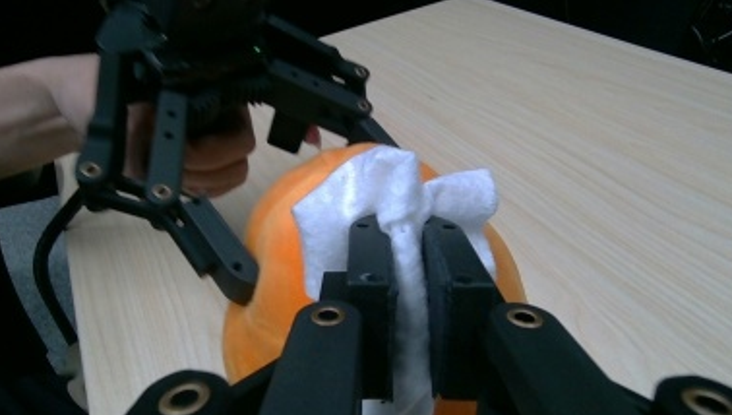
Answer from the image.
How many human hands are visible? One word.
one

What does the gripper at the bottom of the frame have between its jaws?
a white cloth or tissue

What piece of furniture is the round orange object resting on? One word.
table

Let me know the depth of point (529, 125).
38.1 centimetres.

